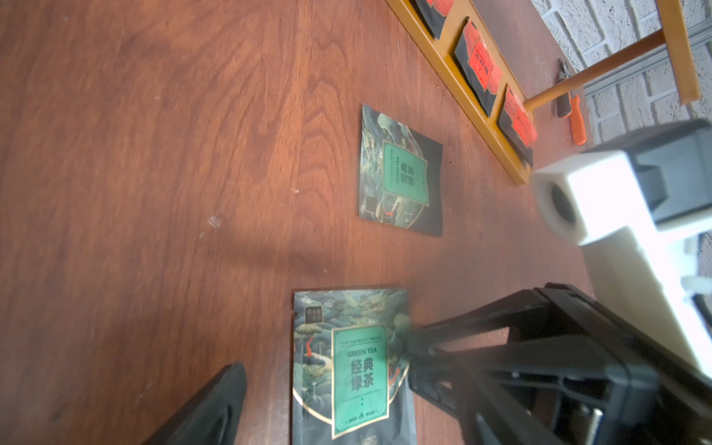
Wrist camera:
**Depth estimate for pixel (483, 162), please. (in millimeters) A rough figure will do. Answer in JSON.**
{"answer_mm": 277}

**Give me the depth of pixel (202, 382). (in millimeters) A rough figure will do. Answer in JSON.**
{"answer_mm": 108}

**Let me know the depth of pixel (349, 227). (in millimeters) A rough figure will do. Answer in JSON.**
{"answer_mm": 162}

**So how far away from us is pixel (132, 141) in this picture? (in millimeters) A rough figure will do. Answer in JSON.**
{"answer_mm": 107}

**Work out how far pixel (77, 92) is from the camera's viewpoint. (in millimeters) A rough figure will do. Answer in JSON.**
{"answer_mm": 100}

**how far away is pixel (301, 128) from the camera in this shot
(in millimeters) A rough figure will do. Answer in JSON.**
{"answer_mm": 154}

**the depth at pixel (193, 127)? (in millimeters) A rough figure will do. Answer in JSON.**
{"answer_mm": 121}

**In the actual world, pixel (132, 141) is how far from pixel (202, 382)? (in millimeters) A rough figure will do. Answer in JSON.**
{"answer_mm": 102}

